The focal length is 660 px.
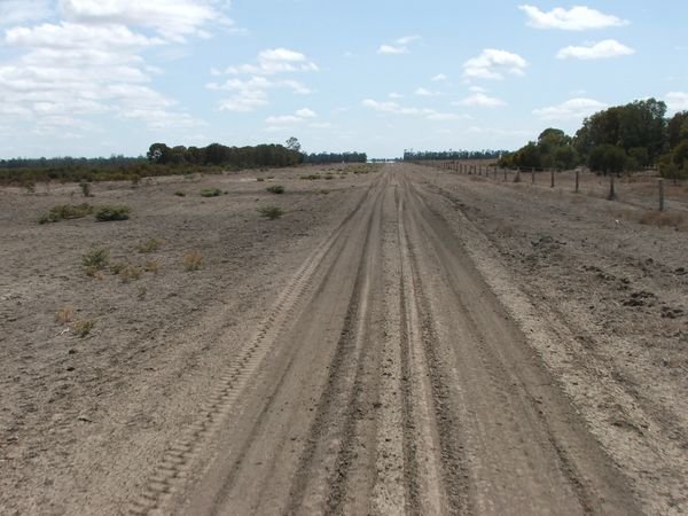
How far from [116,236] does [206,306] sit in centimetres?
1341

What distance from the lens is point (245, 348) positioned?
855 centimetres

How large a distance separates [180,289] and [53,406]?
6.21m

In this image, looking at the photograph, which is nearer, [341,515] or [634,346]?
[341,515]

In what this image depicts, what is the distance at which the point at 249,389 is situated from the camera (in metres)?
7.02

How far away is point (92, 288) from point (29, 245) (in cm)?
924

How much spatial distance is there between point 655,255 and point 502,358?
899 cm

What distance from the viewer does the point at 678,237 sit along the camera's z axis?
17750mm

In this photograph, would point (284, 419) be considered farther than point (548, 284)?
No

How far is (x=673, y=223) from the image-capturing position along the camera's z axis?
20547 mm

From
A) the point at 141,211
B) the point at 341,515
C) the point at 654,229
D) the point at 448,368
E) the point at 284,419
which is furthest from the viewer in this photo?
the point at 141,211

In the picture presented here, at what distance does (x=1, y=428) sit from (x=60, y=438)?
762 mm

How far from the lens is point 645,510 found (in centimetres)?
454

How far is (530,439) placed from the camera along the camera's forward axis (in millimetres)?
5652

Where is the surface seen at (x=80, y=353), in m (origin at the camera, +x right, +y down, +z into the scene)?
(-3.51, 1.28, 8.81)

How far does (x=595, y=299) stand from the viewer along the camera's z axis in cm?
1077

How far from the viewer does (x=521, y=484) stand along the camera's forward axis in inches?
192

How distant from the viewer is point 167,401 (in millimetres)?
6816

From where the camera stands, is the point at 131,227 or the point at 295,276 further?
the point at 131,227

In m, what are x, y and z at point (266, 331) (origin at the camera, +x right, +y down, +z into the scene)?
(-1.09, 1.04, 9.27)

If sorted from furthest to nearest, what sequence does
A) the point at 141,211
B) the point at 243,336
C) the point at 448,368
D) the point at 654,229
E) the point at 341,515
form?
1. the point at 141,211
2. the point at 654,229
3. the point at 243,336
4. the point at 448,368
5. the point at 341,515

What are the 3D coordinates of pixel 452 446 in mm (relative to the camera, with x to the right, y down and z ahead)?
(907, 1579, 5527)

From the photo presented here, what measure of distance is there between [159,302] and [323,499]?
25.8ft
